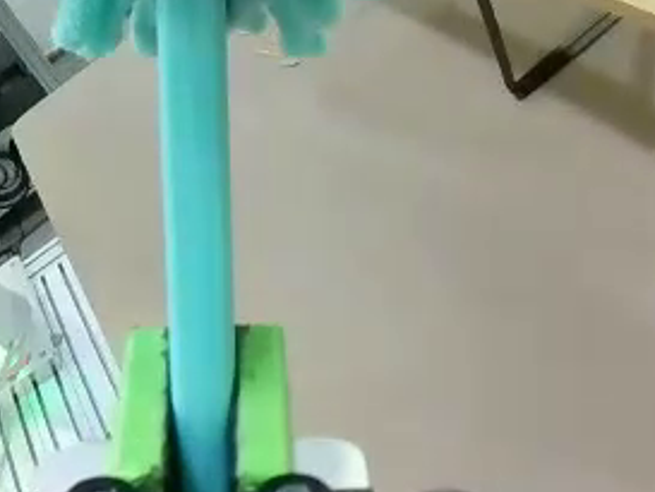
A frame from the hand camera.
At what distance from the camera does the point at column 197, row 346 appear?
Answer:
12.1 centimeters.
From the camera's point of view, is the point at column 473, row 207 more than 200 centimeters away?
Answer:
Nope.
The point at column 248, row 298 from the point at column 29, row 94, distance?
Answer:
223.5 centimeters.
